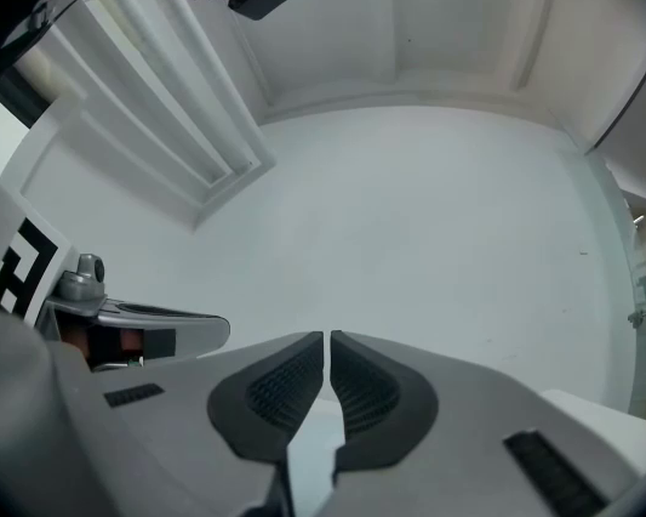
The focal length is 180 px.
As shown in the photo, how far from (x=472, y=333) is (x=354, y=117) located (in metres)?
1.29

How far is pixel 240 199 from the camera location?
3.205ft

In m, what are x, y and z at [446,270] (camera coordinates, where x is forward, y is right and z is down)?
(0.646, 0.486, 0.053)

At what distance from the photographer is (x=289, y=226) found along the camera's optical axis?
854 millimetres

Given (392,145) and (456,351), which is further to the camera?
(392,145)

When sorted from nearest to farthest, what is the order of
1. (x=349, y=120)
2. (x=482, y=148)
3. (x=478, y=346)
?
(x=478, y=346) → (x=482, y=148) → (x=349, y=120)

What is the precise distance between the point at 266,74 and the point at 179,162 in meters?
1.31

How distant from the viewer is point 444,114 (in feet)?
2.69

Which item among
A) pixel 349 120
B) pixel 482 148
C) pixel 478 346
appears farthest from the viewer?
pixel 349 120

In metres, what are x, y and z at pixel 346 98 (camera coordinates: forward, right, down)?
(1.233, 0.198, -1.354)

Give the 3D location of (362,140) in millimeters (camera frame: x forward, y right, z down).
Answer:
(889, 225, -655)

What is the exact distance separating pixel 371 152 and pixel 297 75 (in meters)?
1.33

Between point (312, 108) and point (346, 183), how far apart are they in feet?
3.43

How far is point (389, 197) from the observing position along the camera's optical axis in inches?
30.42

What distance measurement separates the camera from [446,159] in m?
0.75

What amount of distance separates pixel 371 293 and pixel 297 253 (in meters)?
0.36

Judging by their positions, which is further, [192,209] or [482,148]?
[192,209]

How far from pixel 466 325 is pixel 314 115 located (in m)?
1.45

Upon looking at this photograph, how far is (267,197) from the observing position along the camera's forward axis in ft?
3.06

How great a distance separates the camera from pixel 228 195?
39.52 inches

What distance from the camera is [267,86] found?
1.31 meters

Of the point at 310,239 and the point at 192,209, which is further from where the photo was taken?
the point at 192,209

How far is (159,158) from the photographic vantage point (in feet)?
2.26
